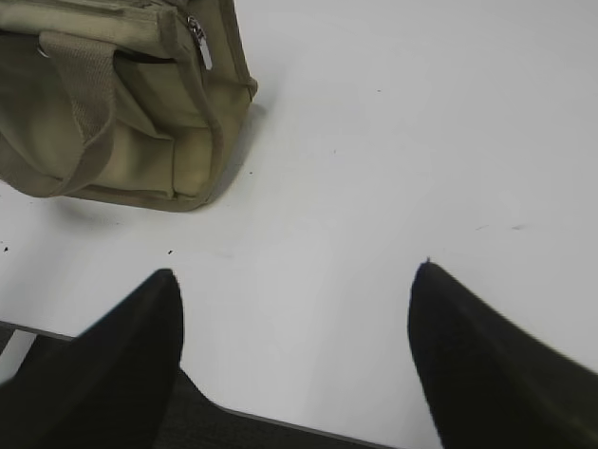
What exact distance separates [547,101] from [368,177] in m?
0.188

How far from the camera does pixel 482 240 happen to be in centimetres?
36.7

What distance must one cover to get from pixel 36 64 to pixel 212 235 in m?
0.171

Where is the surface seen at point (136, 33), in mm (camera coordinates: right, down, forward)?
(-92, -109, 263)

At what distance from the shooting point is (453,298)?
9.8 centimetres

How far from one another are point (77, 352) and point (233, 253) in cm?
29.3

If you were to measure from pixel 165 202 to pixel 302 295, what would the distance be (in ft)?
0.463

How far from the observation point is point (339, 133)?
429 millimetres

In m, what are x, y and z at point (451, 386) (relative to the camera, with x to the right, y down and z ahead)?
(0.031, 0.033, 0.096)

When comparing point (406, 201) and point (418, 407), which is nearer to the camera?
point (418, 407)

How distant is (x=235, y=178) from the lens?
1.347 feet

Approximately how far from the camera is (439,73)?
0.458 m

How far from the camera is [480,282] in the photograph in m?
0.351

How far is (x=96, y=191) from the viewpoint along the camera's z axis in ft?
1.301

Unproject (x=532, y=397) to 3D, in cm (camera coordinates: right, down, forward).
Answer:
(3.3, 2.4, 6.7)

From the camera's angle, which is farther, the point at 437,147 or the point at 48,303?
the point at 437,147

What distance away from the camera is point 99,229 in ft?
1.291

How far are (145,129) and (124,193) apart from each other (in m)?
0.082

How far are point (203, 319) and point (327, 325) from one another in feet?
0.299

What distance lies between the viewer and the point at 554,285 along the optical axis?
346 mm

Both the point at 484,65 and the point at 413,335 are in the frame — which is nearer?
the point at 413,335

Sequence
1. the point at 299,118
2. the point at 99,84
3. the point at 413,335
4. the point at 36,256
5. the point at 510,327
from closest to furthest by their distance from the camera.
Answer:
the point at 510,327, the point at 413,335, the point at 99,84, the point at 36,256, the point at 299,118

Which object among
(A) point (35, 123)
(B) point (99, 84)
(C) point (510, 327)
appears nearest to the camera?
(C) point (510, 327)
